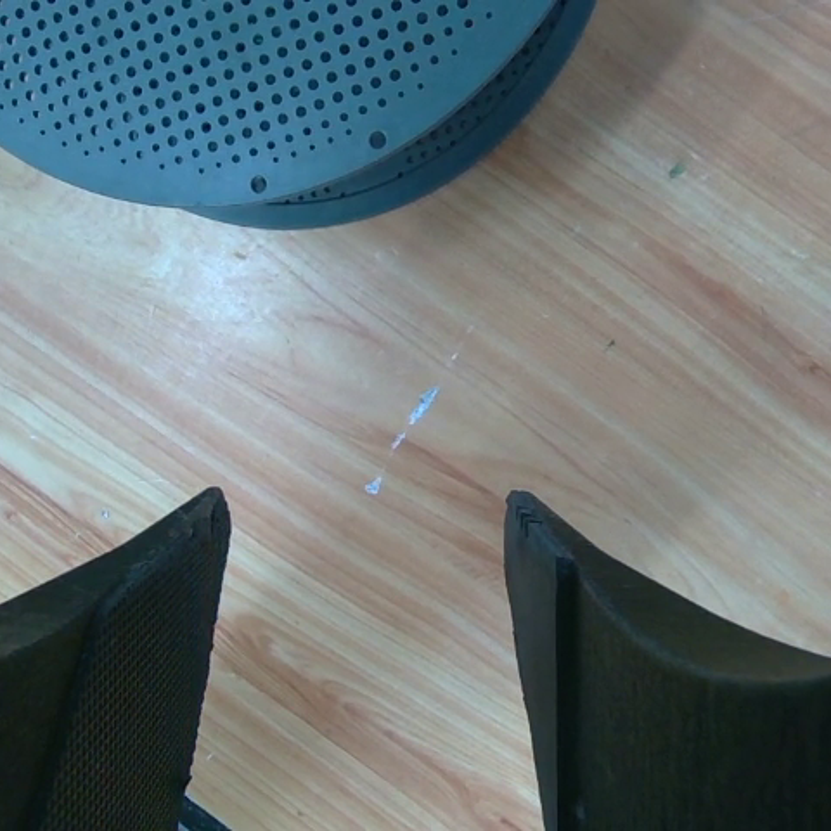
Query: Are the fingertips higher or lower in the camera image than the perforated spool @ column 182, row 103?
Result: lower
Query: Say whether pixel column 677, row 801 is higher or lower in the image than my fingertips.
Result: lower
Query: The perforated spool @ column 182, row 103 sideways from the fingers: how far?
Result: left by 4.5 centimetres
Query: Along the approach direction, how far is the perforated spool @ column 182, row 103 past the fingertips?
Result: 8.7 centimetres
